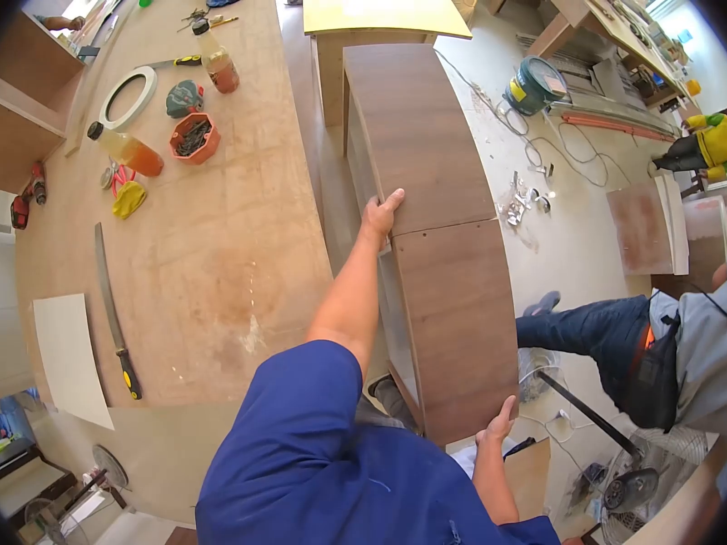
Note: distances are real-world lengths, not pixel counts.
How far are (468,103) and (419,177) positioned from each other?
1216 millimetres

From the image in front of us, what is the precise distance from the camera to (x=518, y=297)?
1.261 m

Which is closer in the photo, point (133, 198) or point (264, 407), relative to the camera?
point (264, 407)

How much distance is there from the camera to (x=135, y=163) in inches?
14.11

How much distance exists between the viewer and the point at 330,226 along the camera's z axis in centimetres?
129.5

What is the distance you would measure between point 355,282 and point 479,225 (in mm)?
320

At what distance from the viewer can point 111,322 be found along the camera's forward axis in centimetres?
42.0

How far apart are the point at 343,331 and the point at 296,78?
1467 mm

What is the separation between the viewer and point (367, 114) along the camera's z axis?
1.719 ft

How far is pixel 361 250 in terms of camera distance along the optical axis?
46.6 cm

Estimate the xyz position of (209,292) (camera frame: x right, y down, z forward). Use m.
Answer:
(-0.278, 0.037, 0.453)

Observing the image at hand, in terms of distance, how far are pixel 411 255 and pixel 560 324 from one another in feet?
2.080

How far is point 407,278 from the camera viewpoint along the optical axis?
0.542 m

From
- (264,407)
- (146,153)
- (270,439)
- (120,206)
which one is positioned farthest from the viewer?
(120,206)

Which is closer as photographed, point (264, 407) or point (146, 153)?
point (264, 407)

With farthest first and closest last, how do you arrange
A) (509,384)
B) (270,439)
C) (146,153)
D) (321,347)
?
(509,384) → (146,153) → (321,347) → (270,439)

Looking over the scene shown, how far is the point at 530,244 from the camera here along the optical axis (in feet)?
4.245

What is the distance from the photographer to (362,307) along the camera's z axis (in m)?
0.382

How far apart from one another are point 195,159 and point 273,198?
18.4 cm

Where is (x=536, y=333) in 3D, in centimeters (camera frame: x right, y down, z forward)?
(60.3, 20.9, 82.3)

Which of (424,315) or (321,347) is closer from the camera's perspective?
(321,347)

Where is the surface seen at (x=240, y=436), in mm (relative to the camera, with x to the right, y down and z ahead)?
(-102, 136, 188)

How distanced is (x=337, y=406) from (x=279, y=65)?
0.646 metres
